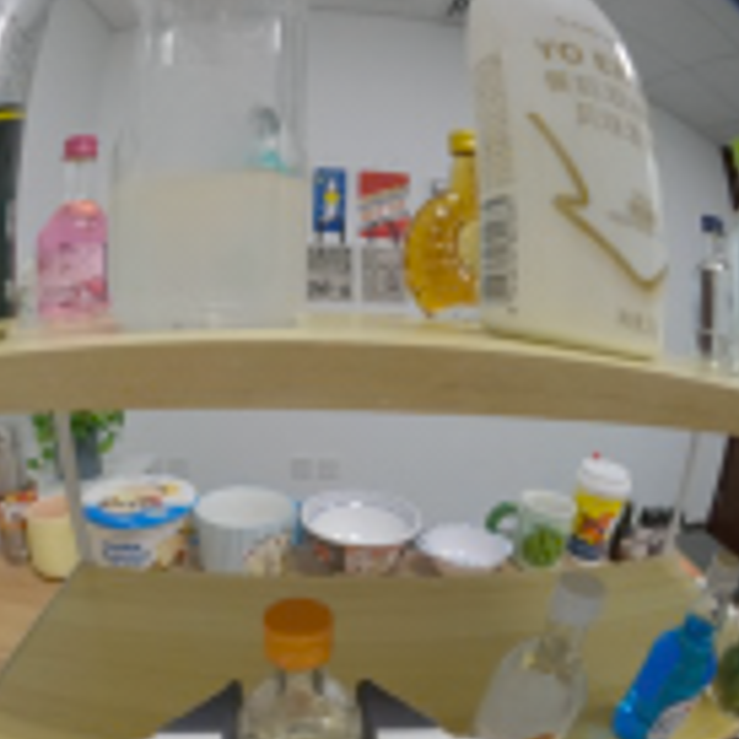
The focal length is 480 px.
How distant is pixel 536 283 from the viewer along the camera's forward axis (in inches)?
3.89

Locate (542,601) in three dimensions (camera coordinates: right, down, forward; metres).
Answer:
(0.121, 0.146, 0.272)

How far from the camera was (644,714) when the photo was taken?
13.9cm

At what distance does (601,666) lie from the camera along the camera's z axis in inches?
8.05

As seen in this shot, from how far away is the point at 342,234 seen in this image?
6.125 ft

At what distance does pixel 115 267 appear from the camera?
86mm

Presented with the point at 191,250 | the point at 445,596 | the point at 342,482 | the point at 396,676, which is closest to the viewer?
the point at 191,250

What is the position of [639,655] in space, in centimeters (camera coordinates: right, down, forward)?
(17.4, 15.6, 21.0)

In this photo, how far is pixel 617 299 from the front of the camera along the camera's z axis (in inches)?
3.62

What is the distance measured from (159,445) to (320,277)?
3.242 feet

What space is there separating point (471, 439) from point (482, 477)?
194mm

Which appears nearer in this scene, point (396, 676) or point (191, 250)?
point (191, 250)

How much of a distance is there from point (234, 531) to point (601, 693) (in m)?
0.399

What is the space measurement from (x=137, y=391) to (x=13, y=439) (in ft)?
1.913

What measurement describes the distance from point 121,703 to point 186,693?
3.3 centimetres

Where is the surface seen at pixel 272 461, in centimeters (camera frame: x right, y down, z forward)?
(-41.0, 38.7, 194.7)

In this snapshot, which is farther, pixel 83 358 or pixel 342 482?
pixel 342 482

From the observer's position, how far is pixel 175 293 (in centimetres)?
8.7

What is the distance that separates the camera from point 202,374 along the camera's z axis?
2.67 inches

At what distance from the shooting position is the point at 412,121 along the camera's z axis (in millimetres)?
1846

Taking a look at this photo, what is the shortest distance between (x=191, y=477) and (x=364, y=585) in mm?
1825

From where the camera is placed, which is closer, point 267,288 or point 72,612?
point 267,288

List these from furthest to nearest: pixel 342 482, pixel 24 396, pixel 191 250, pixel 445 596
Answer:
pixel 342 482
pixel 445 596
pixel 191 250
pixel 24 396
